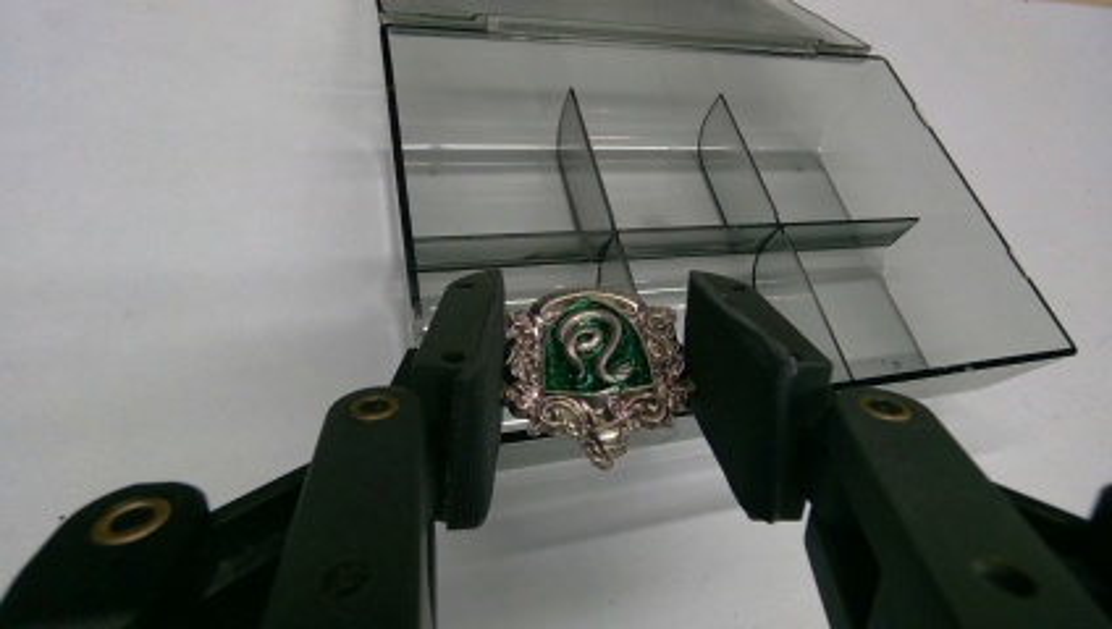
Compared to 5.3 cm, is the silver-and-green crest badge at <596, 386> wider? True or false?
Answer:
False.
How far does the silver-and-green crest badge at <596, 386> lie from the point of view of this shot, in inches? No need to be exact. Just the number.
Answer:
4
